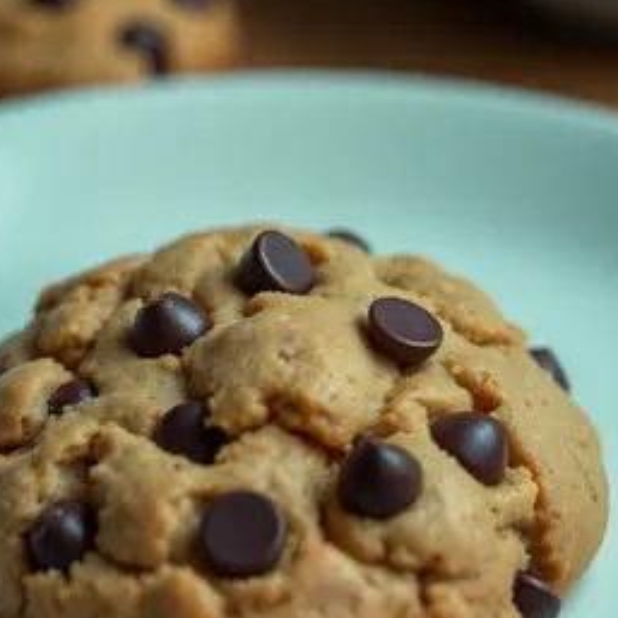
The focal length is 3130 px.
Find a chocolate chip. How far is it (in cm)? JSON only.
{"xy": [241, 535], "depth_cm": 34.6}
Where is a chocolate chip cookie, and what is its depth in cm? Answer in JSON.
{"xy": [263, 486], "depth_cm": 35.4}
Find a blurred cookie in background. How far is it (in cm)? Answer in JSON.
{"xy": [73, 20], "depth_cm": 51.0}
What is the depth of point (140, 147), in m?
0.45
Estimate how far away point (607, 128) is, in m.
0.45
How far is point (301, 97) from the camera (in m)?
0.46
